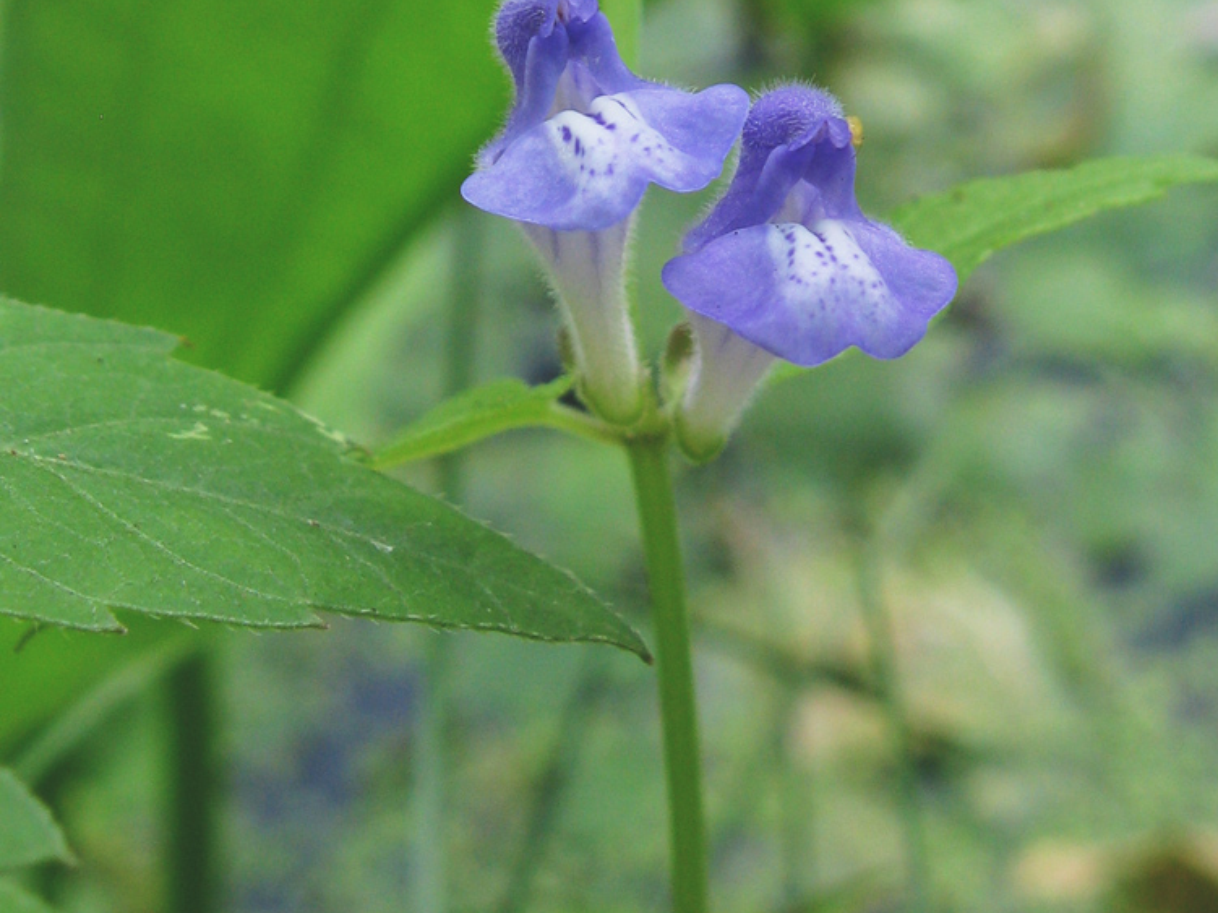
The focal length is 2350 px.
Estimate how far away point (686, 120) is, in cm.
10.4
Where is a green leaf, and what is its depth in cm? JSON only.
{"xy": [1043, 203], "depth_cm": 11.6}
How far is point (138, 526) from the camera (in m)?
0.094
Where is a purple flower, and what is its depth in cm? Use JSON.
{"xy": [592, 166], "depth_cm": 10.2}
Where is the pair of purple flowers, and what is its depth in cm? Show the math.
Pixel: (725, 260)
Opposite edges: (497, 46), (900, 352)
Size in pixels = sqrt((900 - 497)^2 + (352 - 46)^2) = 506 px
True size ≈ 2.3 cm
Depth = focal length * true size / size in pixels = 2350 * 2.3 / 506 = 10.7 cm
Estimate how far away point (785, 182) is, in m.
0.113
